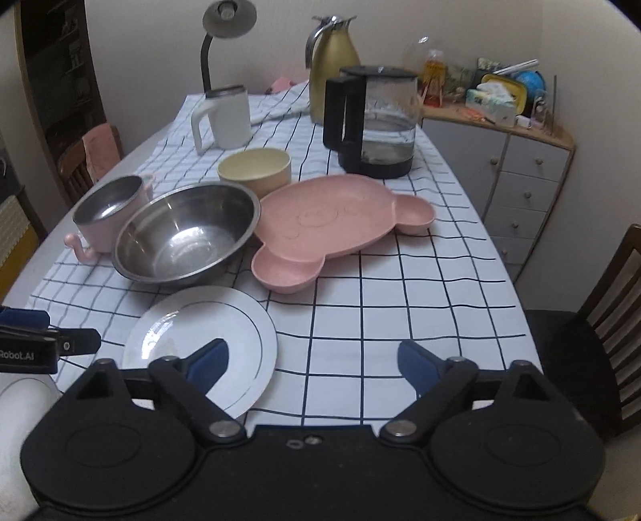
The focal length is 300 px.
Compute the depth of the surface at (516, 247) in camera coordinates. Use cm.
Approximately 98 centimeters.

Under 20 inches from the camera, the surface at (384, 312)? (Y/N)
Y

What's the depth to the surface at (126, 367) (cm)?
Roughly 23 centimeters from the viewpoint.

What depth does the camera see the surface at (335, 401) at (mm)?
About 225 millimeters from the camera.

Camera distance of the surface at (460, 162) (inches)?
The depth is 30 inches.

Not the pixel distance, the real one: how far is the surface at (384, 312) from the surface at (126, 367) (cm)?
It comes to 26 centimeters.

